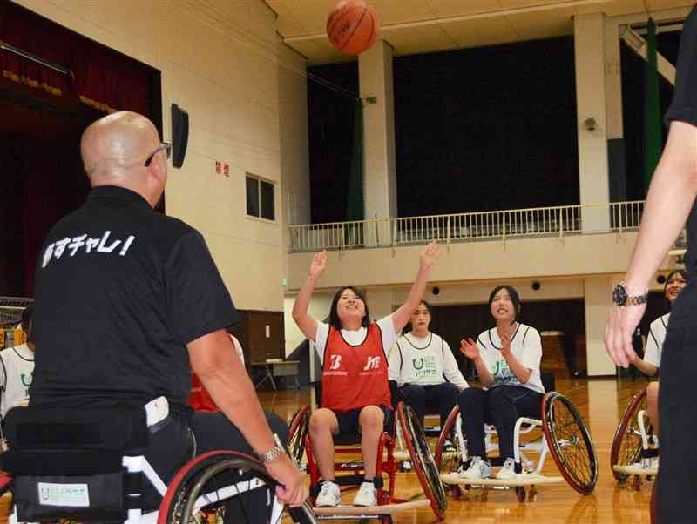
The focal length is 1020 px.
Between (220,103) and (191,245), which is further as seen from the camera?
(220,103)

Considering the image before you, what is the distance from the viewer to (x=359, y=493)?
4512 millimetres

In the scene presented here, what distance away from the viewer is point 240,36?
1716cm

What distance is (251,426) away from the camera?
2.26 m

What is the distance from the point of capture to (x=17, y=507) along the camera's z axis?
7.23 ft

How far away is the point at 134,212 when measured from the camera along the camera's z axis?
2.31 metres

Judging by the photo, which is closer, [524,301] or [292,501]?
[292,501]

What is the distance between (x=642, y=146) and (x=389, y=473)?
639 inches

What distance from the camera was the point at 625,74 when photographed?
1986 centimetres

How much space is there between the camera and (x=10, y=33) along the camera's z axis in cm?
1097

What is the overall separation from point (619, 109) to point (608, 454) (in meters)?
13.3

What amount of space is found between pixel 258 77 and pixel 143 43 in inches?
169

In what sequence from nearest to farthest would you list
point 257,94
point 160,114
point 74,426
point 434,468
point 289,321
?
point 74,426 → point 434,468 → point 160,114 → point 257,94 → point 289,321

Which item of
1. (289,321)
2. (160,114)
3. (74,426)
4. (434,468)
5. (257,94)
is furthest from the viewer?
(289,321)

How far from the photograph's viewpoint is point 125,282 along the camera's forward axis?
221 centimetres

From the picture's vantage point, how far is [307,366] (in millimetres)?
21188

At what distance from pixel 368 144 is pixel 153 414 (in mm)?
18560

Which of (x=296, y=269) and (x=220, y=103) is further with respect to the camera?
(x=296, y=269)

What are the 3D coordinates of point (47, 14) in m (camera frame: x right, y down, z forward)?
(-3.44, -2.83, 11.61)

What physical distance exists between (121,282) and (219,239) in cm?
1440

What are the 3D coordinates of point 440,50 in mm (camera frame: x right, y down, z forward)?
(1893, -4350, 20922)

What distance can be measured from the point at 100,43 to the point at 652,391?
388 inches

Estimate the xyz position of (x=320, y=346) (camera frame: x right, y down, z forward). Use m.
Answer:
(-0.14, 0.42, 5.04)
